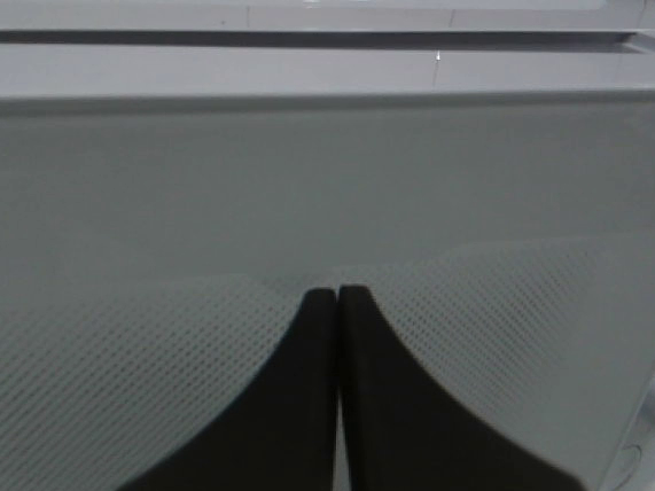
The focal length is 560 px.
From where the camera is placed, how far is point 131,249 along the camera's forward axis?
110 millimetres

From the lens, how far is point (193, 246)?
0.11 meters

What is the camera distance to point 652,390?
22.2 centimetres

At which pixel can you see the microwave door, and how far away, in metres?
(317, 192), 0.114 metres

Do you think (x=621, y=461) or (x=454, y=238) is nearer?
(x=454, y=238)

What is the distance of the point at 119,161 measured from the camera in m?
0.10

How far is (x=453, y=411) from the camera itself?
7.5 cm

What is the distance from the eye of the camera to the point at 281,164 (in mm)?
109

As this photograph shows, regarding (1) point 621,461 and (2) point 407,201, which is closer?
(2) point 407,201

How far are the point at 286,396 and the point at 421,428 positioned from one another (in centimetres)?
2.0

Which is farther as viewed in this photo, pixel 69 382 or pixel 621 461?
pixel 621 461

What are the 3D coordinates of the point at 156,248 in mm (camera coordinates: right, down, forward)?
(-33, 0, 112)

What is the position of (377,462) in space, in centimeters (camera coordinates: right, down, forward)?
(0.6, 2.4, 6.3)

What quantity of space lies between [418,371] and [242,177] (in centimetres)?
4.9

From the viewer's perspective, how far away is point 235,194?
0.361ft

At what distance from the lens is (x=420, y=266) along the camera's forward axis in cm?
13.2
